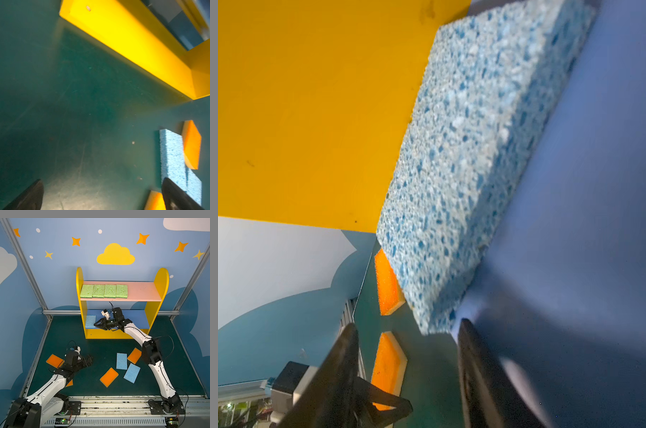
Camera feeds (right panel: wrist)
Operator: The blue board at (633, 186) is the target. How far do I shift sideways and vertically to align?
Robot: Right: 0.056 m, up: 0.064 m
